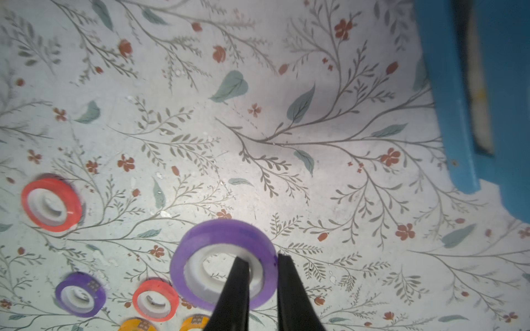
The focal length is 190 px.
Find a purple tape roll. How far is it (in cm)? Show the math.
Location: (80, 293)
Endpoints: (64, 279), (97, 312)
Apparent span = √((97 - 64)² + (312 - 279)²) = 47 px
Real span ≈ 5.3 cm
Distance = focal length × real span / apparent span = 190 × 5.3 / 47 = 21.4 cm
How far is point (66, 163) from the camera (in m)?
0.184
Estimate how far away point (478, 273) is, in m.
0.193
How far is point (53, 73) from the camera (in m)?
0.161
